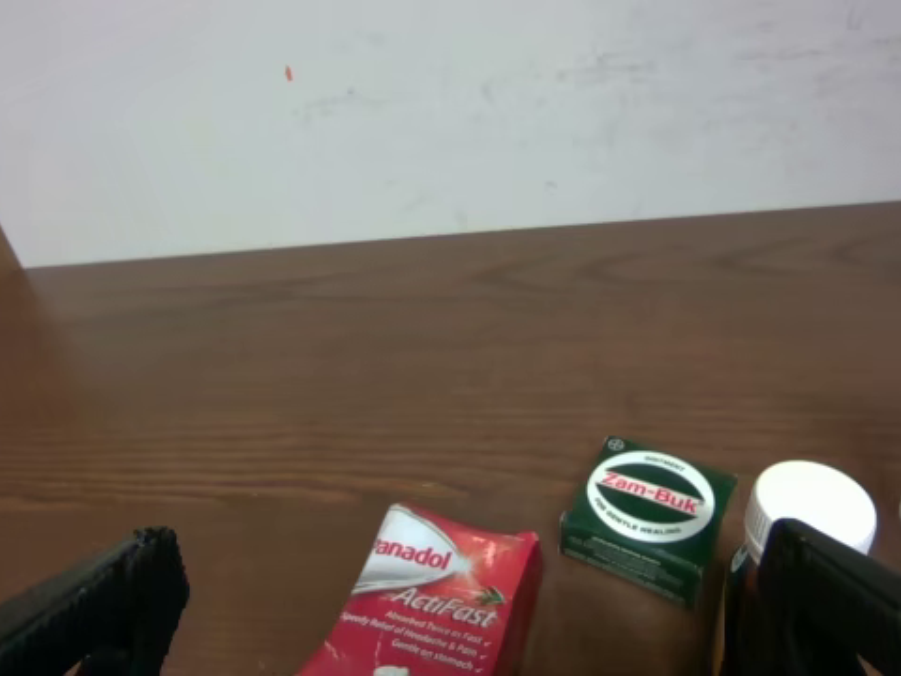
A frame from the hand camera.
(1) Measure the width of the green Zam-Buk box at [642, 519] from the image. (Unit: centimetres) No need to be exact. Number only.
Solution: 6
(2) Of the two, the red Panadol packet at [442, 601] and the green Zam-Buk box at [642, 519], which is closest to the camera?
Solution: red Panadol packet
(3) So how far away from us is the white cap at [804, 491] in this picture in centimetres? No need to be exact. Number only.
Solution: 16
